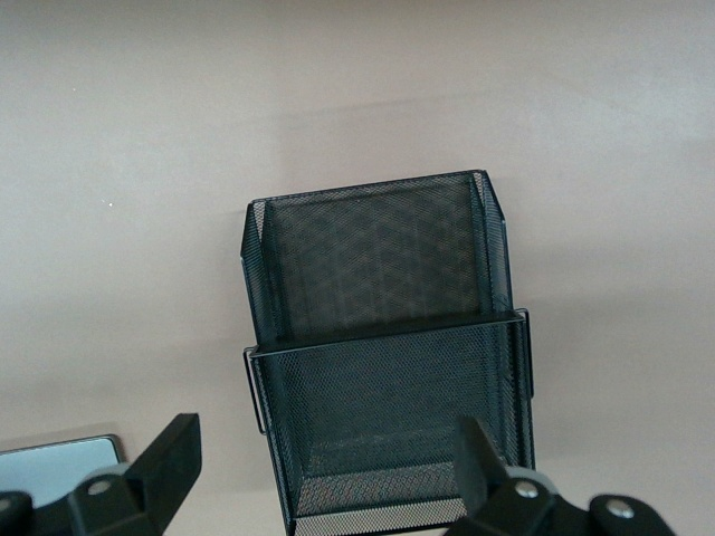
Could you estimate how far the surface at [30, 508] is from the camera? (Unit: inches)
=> 4
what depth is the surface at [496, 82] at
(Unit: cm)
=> 49
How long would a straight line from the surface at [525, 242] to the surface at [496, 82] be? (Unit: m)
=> 0.19
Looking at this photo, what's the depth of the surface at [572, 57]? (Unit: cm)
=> 48
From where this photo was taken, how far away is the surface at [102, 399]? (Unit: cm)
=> 56
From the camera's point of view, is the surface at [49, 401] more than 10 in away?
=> Yes.
